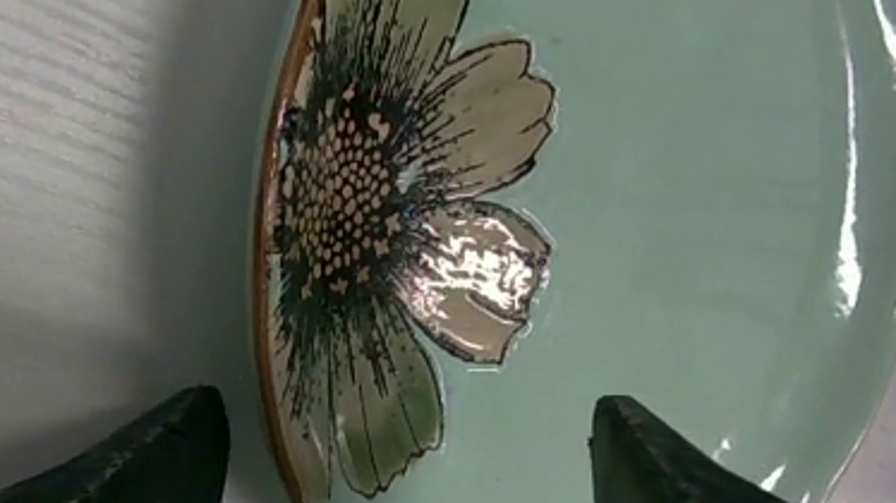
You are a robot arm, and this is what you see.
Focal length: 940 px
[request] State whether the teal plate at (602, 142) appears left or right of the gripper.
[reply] right
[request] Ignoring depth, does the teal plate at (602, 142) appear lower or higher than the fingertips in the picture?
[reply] higher
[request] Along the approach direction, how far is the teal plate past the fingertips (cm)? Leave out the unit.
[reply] 6.9
